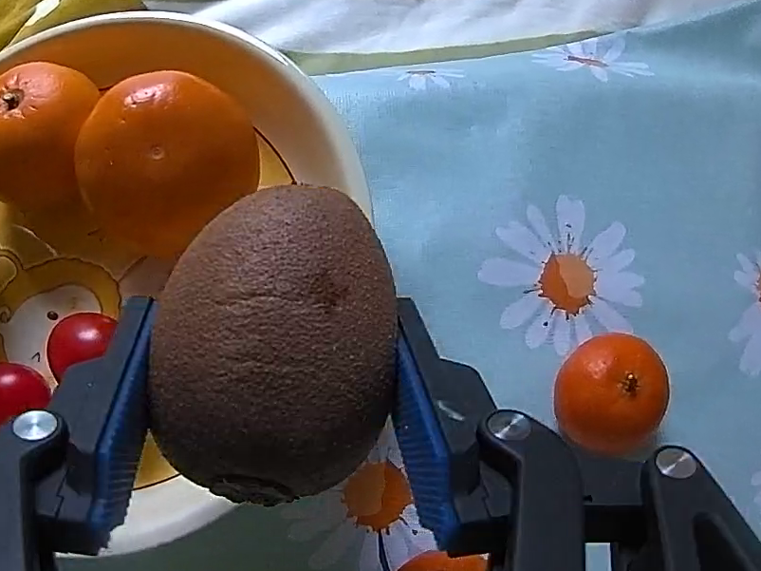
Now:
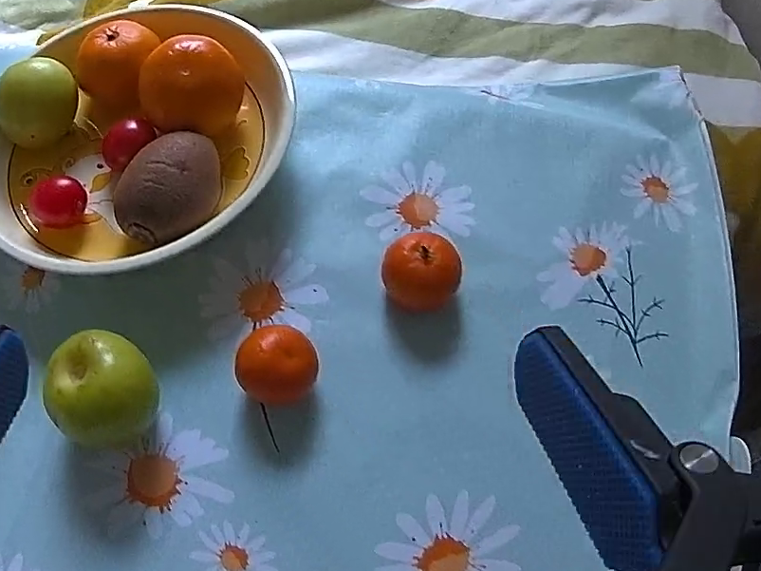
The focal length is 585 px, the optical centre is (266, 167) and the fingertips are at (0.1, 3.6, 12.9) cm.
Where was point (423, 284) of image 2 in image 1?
[631, 426]
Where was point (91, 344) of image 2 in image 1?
out of view
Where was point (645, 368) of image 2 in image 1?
out of view
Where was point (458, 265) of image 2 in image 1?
[666, 380]
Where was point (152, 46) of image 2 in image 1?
[86, 102]
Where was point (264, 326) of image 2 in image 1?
[406, 549]
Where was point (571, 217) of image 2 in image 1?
[743, 234]
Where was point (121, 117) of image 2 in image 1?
[64, 230]
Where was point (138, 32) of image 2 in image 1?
[55, 81]
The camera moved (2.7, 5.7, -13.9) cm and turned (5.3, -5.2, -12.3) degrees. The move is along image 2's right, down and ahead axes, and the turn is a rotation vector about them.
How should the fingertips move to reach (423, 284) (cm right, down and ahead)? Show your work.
In image 1: (631, 426)
Lens distortion: too large to triangulate
Depth by eye: about 25.6 cm
Right of the camera: about 7.1 cm
Down from the camera: about 5.3 cm
From the fingertips = (right, down, depth) - fingertips = (7.1, 5.3, 25.6) - (0.1, 3.6, 12.9) = (7.0, 1.7, 12.7) cm
Between the fingers? no
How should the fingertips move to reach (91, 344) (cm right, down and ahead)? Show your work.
In image 1: out of view, so can't triangulate
Depth by eye: about 23.1 cm
Right of the camera: about -7.4 cm
Down from the camera: about 7.5 cm
From the fingertips = (right, down, depth) - fingertips = (-7.4, 7.5, 23.1) - (0.1, 3.6, 12.9) = (-7.5, 3.9, 10.2) cm
Between the fingers? no
